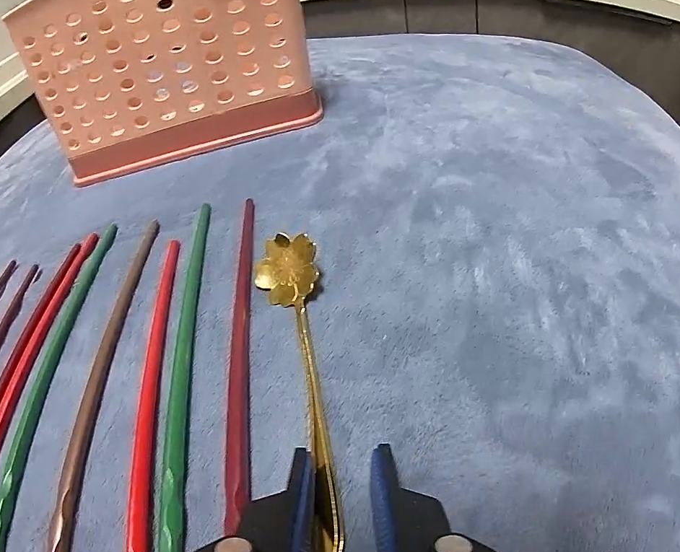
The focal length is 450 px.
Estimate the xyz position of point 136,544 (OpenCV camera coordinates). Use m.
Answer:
(-0.061, 0.076, 0.104)

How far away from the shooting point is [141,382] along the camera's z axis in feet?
0.50

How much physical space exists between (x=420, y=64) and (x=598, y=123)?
0.16 meters

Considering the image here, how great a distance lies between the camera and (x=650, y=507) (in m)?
0.09

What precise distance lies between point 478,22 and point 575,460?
2.488 ft

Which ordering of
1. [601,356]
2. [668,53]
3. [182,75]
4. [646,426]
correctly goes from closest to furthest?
[646,426], [601,356], [182,75], [668,53]

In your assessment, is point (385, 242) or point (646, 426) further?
point (385, 242)

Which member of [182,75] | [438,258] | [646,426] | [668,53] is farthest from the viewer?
[668,53]

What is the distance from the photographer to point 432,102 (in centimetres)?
28.8

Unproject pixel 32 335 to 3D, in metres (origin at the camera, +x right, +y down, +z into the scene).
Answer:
(-0.144, 0.021, 0.173)

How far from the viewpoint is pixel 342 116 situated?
285mm

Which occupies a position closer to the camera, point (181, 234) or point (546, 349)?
point (546, 349)

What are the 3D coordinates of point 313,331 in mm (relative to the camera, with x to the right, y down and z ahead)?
(-9, 19, 157)

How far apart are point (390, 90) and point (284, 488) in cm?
28.4

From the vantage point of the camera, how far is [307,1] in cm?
63.6

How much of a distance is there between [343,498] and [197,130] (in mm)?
242

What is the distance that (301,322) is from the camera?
0.524ft

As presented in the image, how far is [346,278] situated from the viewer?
17.3 cm

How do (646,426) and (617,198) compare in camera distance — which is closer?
(646,426)

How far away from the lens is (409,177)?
220 mm

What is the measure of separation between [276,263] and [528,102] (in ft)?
0.74

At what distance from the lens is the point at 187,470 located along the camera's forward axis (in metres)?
0.12
